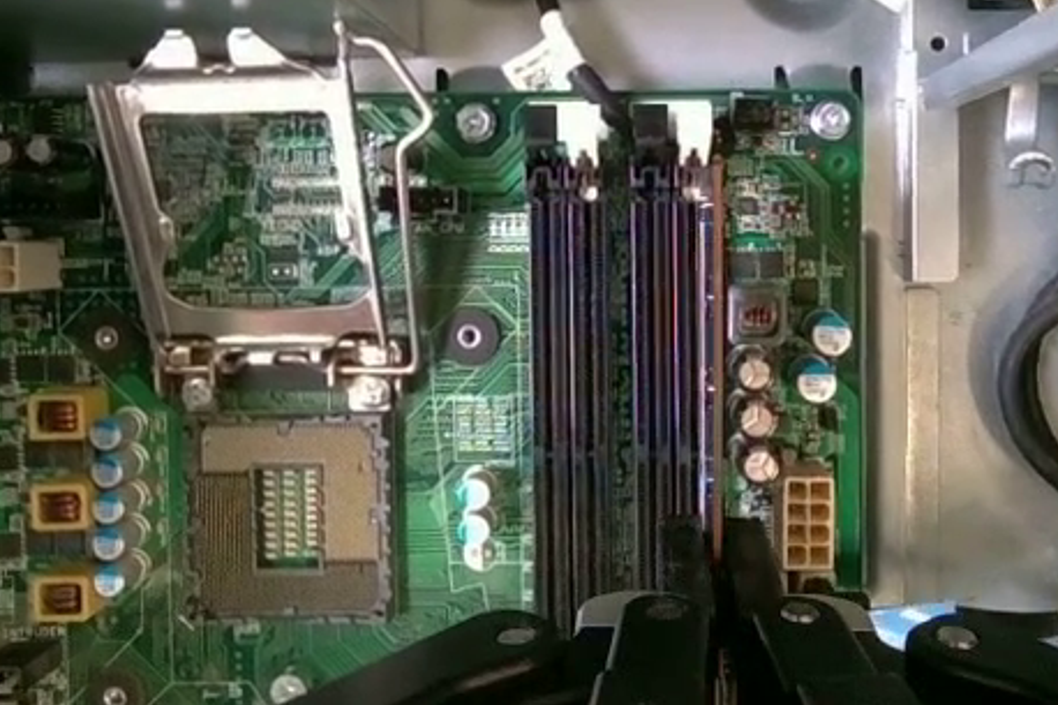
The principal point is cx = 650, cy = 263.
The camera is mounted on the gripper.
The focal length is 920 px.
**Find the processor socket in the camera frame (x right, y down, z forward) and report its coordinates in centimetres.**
(-7.4, 5.2, 18.6)

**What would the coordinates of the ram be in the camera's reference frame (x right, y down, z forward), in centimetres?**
(1.1, 2.5, 17.7)

